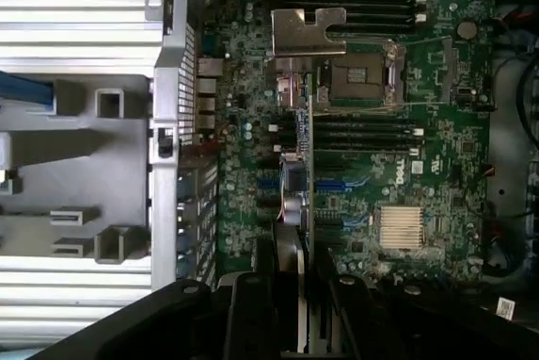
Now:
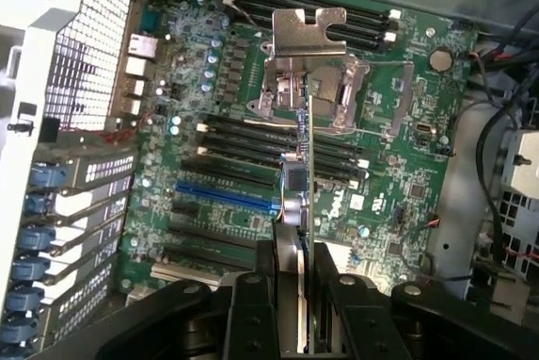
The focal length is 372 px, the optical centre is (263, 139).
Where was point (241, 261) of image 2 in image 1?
[326, 238]
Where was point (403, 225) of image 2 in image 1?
[461, 180]
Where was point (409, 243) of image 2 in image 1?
[470, 194]
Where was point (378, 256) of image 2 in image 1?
[445, 211]
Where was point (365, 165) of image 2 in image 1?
[420, 133]
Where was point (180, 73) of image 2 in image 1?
[241, 84]
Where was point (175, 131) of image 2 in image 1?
[249, 136]
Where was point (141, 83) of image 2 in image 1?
[213, 100]
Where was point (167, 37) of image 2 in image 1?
[227, 55]
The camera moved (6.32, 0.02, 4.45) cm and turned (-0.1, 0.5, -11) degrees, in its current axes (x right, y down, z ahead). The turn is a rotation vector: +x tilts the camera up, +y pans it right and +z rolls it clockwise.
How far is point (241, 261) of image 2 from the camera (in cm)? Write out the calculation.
Match in image 1: (326, 238)
Lens distortion: small
With the camera's turn undone = (326, 238) rotated by (0.1, -0.5, 11) degrees = (303, 247)
Disparity in x = 303 - 241 = 62 px
Pixels from centre = 303 - 263 = 40 px
Depth = (focal length * move right - pixels from centre * move ahead) / disparity = (372 * 6.32 - 40 * 4.45) / 62 = (2351.04 - 178) / 62 = 2173.04 / 62 = 35.0 cm
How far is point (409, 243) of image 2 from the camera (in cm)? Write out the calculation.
Match in image 1: (470, 194)
Lens distortion: small
With the camera's turn undone = (470, 194) rotated by (0.1, -0.5, 11) degrees = (452, 231)
Disparity in x = 452 - 409 = 43 px
Pixels from centre = 452 - 263 = 189 px
Depth = (focal length * move right - pixels from centre * move ahead) / disparity = (372 * 6.32 - 189 * 4.45) / 43 = (2351.04 - 841.05) / 43 = 1509.99 / 43 = 35.1 cm
